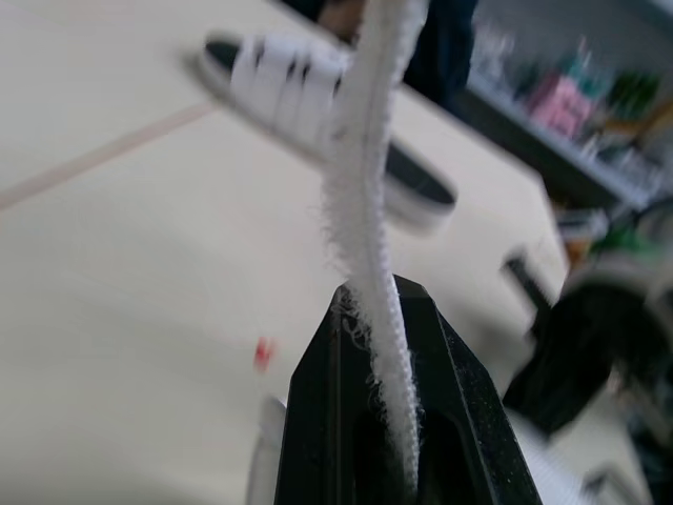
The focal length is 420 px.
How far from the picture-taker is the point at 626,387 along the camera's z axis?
204mm

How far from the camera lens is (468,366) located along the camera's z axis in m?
0.067

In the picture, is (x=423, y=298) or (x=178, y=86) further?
(x=178, y=86)

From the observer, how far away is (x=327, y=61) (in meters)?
0.325

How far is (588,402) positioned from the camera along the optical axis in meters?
0.204

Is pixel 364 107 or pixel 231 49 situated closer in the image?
pixel 364 107

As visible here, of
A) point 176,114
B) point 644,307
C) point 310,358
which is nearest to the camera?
point 310,358

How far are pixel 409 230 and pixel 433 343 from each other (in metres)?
0.283

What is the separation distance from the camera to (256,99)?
12.70 inches

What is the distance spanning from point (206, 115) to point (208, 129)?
2.0 centimetres

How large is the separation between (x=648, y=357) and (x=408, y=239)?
0.597ft

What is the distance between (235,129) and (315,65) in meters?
0.082

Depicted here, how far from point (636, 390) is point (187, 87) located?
366 millimetres

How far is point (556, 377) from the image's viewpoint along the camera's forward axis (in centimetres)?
20.2

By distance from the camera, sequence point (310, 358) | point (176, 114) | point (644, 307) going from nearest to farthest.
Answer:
point (310, 358), point (644, 307), point (176, 114)

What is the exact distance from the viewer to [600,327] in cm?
20.2

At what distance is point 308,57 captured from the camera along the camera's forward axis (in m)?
0.325

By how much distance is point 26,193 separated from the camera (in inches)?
7.56

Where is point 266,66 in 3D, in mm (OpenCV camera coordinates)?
(-57, -149, 323)

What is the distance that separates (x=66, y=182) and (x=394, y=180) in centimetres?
23.2

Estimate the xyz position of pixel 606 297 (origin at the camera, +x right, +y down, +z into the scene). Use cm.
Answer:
(13.5, 2.1, 20.6)

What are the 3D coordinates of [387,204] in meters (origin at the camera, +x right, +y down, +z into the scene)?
(0.039, -0.040, 0.332)
